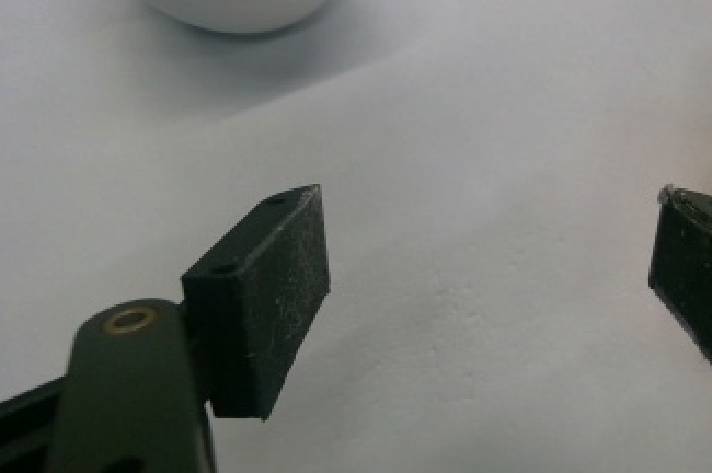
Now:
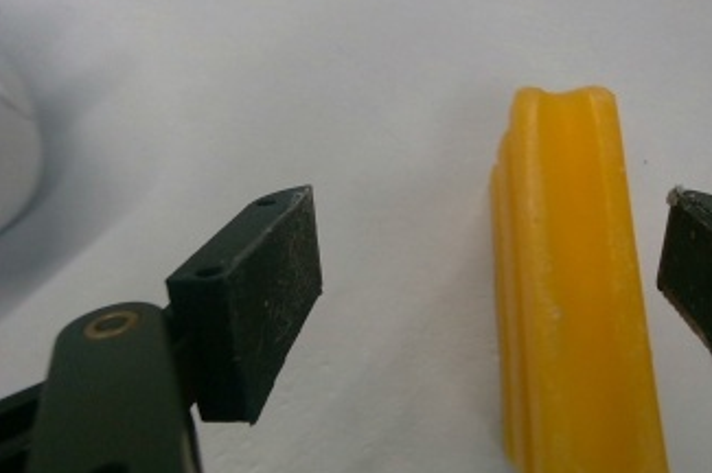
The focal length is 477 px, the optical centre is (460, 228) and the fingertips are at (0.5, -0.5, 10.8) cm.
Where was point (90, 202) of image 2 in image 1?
[352, 39]
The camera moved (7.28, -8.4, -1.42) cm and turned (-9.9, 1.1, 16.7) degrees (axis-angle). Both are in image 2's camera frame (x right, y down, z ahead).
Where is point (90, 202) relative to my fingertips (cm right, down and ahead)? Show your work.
In image 1: (352, 39)
Lens distortion: small
Without the rotation = (352, 39) rotated by (9.9, -1.1, -16.7) degrees = (266, -19)
Disparity in y = -19 - 202 = -221 px
Pixels from centre = -19 - 228 = -247 px
Depth = (focal length * move down - pixels from centre * move ahead) / disparity = (477 * (-8.4) - (-247) * (-1.42)) / (-221) = (-4006.8 - 350.74) / (-221) = -4357.54 / (-221) = 19.7 cm
Right of the camera = (x - centre x) * depth / focal length = (90 - 460) * 19.7 / 477 = -15.3 cm
Down from the camera = (y - centre y) * depth / focal length = (202 - 228) * 19.7 / 477 = -1.1 cm
Offset = (right, down, depth) - fingertips = (-15.3, -1.1, 19.7) - (0.5, -0.5, 10.8) = (-15.8, -0.6, 8.9) cm
Would the fingertips close on that exact spot? no
